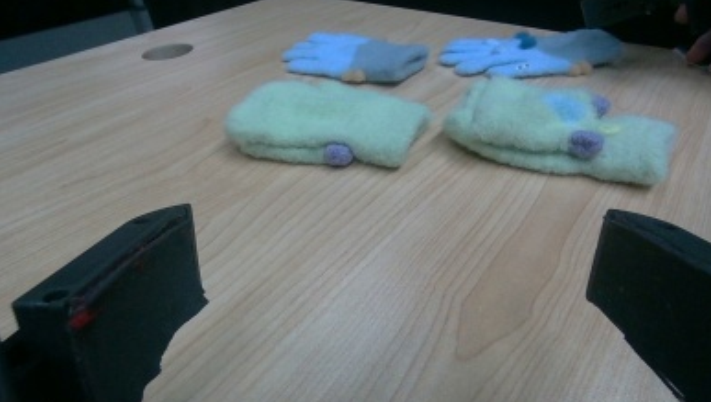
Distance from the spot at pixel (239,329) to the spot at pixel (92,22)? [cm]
166.0 cm

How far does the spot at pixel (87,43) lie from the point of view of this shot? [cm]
142.5 cm

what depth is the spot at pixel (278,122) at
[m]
0.231 m

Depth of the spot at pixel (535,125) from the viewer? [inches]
8.4 in

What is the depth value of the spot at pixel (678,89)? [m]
0.290 m

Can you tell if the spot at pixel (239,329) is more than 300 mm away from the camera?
no

